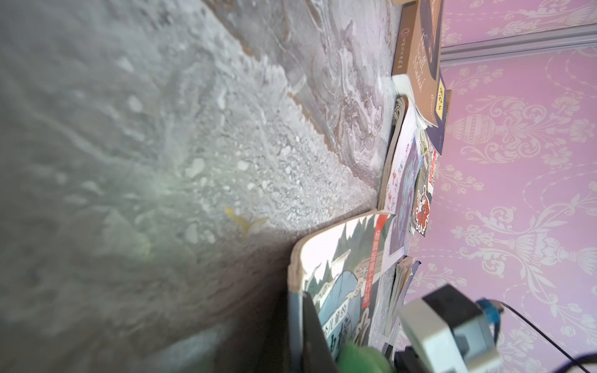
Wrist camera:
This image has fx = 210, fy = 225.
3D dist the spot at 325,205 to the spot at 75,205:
4.0 in
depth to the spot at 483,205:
23.1 in
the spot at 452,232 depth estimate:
24.5 in
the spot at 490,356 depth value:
5.4 in
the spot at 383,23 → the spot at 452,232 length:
26.1 in
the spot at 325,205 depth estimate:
4.8 in
